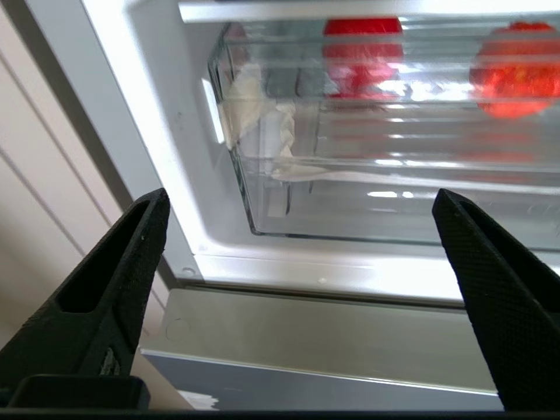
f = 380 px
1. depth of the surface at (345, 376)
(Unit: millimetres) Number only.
271
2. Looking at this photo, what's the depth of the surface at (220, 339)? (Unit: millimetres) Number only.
293
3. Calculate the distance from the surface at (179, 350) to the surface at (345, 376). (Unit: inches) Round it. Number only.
5
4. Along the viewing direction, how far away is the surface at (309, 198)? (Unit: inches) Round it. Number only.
12
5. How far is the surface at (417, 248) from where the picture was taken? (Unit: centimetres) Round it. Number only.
28
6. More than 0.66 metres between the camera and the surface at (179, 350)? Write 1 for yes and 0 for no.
0
